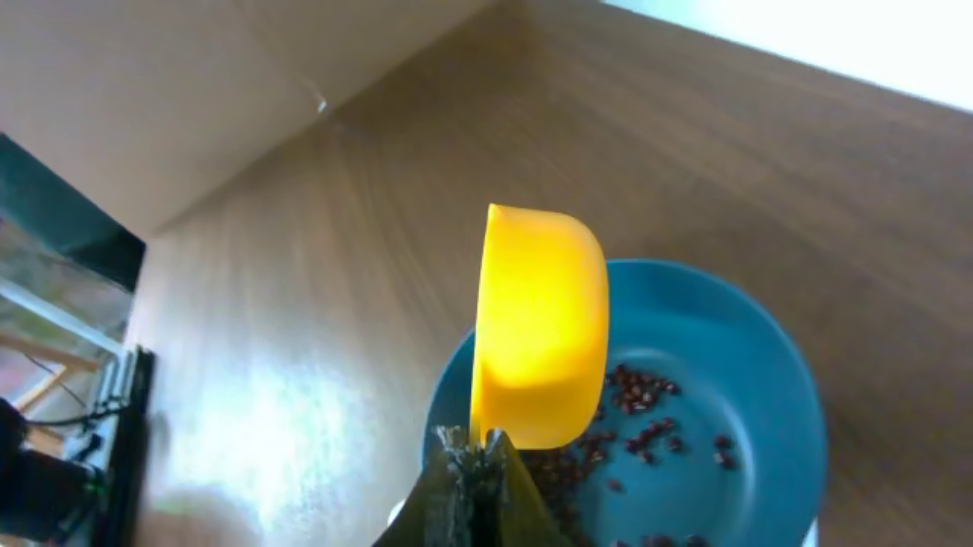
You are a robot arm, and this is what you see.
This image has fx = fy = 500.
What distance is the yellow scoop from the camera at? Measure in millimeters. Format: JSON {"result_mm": 111}
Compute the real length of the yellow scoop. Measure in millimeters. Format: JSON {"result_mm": 59}
